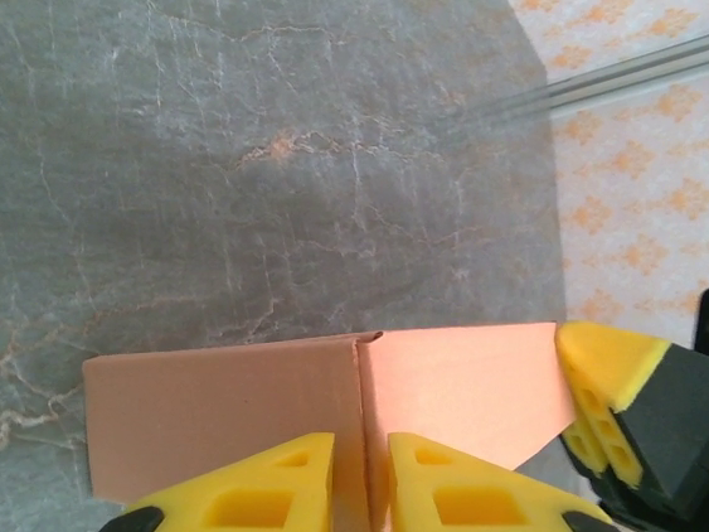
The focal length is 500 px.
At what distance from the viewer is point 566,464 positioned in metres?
0.582

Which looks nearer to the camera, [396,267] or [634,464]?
[634,464]

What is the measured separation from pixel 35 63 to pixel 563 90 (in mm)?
779

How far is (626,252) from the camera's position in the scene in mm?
686

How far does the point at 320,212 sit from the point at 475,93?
0.935ft

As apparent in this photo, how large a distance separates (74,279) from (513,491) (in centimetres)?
13.6

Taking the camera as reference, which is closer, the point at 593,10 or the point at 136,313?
the point at 136,313

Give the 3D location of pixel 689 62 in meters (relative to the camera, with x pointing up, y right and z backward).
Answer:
(0.276, 0.454, -0.670)

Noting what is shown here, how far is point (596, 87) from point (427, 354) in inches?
30.32

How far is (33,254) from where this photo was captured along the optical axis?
14.0 cm

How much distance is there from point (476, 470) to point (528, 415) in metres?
0.098

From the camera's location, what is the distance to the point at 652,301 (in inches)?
25.73

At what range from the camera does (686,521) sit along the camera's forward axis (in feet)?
0.589

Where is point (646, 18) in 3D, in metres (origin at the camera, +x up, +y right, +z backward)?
(0.318, 0.376, -0.636)

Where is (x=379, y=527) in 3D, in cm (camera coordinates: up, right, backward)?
(-4.9, 0.5, -9.1)

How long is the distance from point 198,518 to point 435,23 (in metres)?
0.423

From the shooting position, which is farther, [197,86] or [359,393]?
[197,86]

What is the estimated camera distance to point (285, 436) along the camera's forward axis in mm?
103

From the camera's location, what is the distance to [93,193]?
15.7 cm

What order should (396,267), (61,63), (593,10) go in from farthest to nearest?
(593,10) → (396,267) → (61,63)

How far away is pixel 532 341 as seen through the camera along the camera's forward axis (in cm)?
18.2

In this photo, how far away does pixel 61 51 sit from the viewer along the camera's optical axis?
0.504 ft

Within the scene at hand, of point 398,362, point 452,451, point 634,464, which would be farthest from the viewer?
point 634,464
